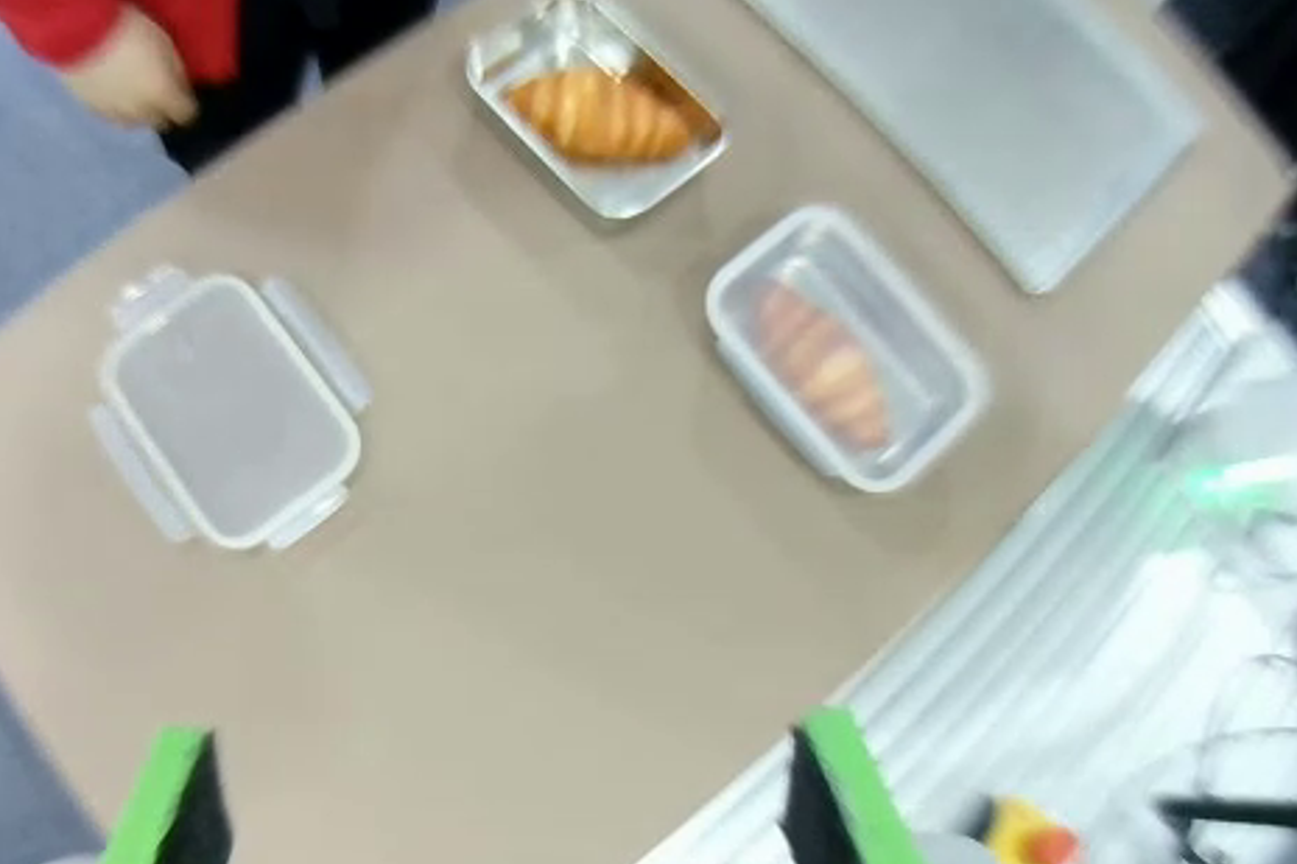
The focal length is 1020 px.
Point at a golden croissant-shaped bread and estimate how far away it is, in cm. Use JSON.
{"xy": [599, 118], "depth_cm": 71.5}
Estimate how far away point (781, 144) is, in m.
0.763
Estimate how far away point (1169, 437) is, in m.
0.869
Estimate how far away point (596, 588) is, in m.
0.685
